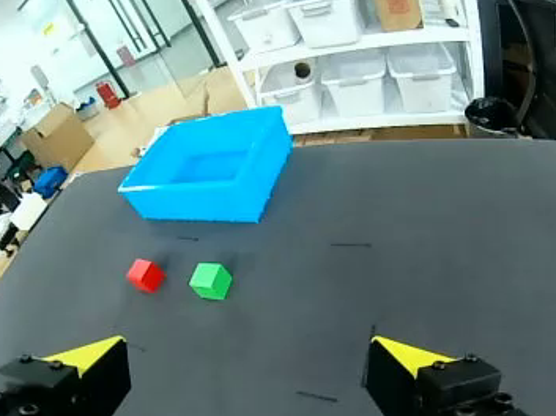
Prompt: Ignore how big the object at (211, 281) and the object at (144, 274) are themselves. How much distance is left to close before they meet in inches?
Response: approximately 2.8 in

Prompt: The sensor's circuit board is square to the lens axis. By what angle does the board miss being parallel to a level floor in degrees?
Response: approximately 49 deg

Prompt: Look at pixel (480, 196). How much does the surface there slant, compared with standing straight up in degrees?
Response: approximately 90 deg

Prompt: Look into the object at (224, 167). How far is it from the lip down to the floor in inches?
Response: approximately 2.6 in

